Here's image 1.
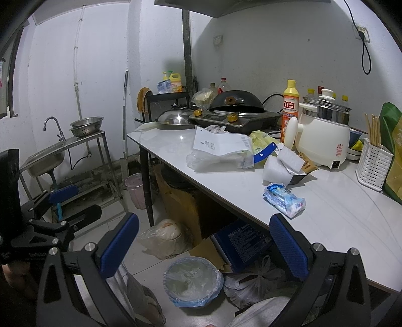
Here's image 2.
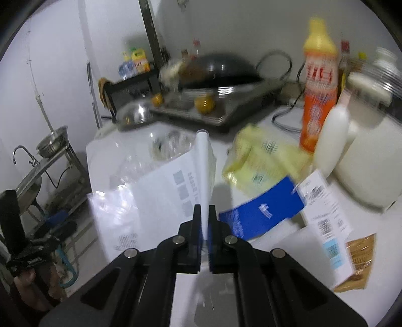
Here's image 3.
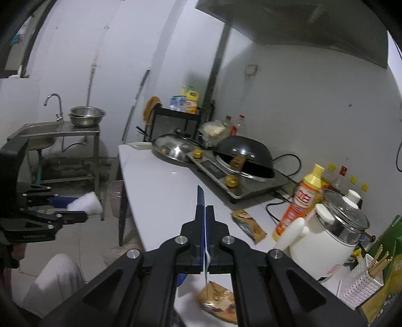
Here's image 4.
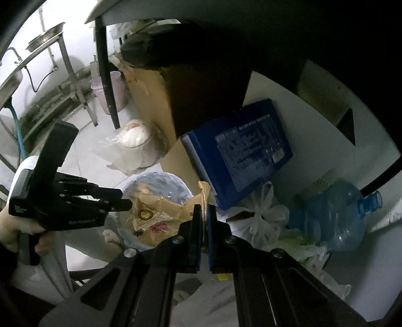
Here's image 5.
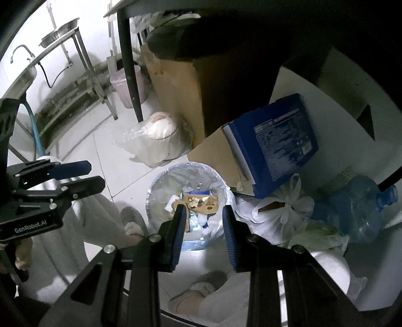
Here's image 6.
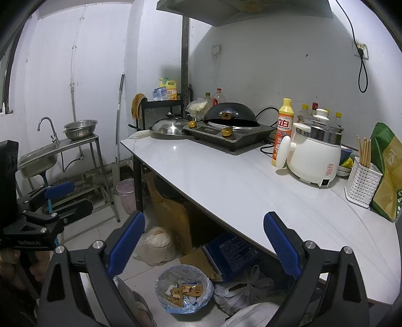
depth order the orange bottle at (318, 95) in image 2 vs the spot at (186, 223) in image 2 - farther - the orange bottle at (318, 95) in image 2
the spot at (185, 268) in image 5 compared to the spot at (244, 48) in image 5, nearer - the spot at (244, 48) in image 5
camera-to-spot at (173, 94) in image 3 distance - 110.1 centimeters
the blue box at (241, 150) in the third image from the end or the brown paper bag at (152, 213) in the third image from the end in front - the brown paper bag
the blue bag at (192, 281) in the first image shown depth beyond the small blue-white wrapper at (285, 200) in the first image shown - 37.7 centimeters
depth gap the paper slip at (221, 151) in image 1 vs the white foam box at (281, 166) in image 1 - 6.4 centimeters
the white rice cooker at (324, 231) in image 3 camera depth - 23.1 centimeters
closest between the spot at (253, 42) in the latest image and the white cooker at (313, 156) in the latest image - the white cooker at (313, 156) in the latest image
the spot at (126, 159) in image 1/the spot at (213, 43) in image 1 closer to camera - the spot at (213, 43) in image 1
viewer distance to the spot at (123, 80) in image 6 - 126.6 centimeters
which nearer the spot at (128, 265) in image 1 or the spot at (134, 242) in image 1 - the spot at (128, 265) in image 1
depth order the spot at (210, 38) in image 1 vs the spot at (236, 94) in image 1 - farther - the spot at (210, 38) in image 1
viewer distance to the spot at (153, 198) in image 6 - 95.3 centimeters
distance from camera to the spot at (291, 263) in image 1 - 6.8 centimeters
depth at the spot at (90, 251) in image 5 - 54.3 centimeters
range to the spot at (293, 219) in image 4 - 48.1 centimeters
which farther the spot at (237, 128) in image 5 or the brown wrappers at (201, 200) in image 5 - the brown wrappers at (201, 200) in image 5
